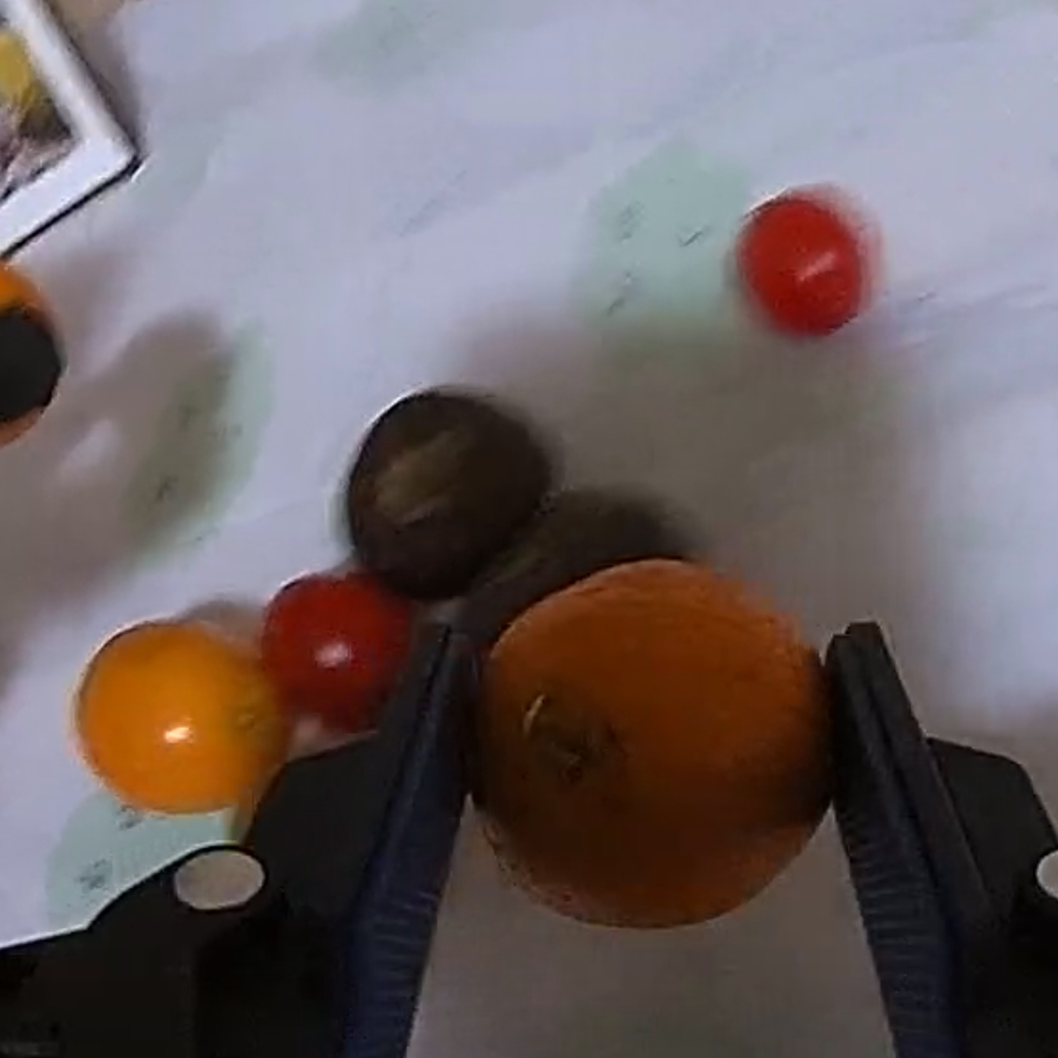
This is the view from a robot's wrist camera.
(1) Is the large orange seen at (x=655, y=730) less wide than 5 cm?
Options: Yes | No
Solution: Yes
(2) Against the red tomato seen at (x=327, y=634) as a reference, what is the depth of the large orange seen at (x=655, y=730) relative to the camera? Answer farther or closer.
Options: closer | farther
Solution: closer
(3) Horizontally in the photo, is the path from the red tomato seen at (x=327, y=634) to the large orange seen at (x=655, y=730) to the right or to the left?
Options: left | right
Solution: right
